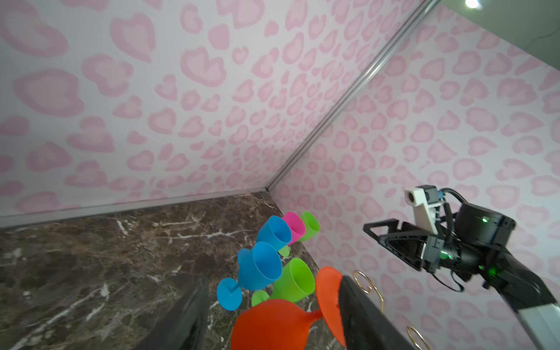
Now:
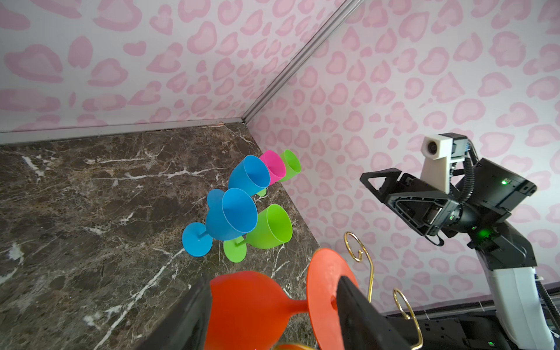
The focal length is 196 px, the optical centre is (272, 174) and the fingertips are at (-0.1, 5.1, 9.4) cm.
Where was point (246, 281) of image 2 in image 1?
[268, 308]
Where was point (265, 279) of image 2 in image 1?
[288, 304]
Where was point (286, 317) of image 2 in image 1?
[305, 329]
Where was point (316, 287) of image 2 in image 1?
[325, 297]
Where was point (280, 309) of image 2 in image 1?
[300, 321]
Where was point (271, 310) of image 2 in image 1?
[293, 322]
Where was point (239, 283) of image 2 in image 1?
[262, 311]
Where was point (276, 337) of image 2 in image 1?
[299, 347]
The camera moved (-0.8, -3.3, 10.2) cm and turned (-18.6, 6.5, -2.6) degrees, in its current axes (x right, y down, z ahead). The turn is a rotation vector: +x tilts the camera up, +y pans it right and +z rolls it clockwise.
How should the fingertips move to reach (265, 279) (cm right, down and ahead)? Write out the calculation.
Same point in image 1: (288, 304)
Lens distortion: small
With the camera's turn undone = (288, 304) rotated by (18.6, -6.5, 2.6) degrees = (261, 226)
Shift in y = 226 - 279 = -53 px
Pixels from centre = 226 - 174 = 52 px
Depth = (focal length * move down - pixels from centre * move ahead) / shift = (196 * (-3.3) - 52 * 10.2) / (-53) = (-646.8 - 530.4) / (-53) = -1177.2 / (-53) = 22.2 cm
Right of the camera ≈ -0.8 cm
Down from the camera ≈ 11.1 cm
Offset = (right, down, depth) - fingertips = (-0.8, 11.1, 22.2) - (-0.1, 5.1, 9.4) = (-0.7, 6.0, 12.8) cm
Between the fingers? no
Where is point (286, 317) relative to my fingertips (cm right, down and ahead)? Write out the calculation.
Same point in image 1: (305, 329)
Lens distortion: small
With the camera's turn undone = (305, 329) rotated by (18.6, -6.5, 2.6) degrees = (274, 244)
Shift in y = 244 - 317 = -73 px
Pixels from centre = 244 - 174 = 70 px
Depth = (focal length * move down - pixels from centre * move ahead) / shift = (196 * (-3.3) - 70 * 10.2) / (-73) = (-646.8 - 714) / (-73) = -1360.8 / (-73) = 18.6 cm
Right of the camera ≈ 1.3 cm
Down from the camera ≈ 12.7 cm
Offset = (right, down, depth) - fingertips = (1.3, 12.7, 18.6) - (-0.1, 5.1, 9.4) = (1.4, 7.6, 9.2) cm
Between the fingers? no
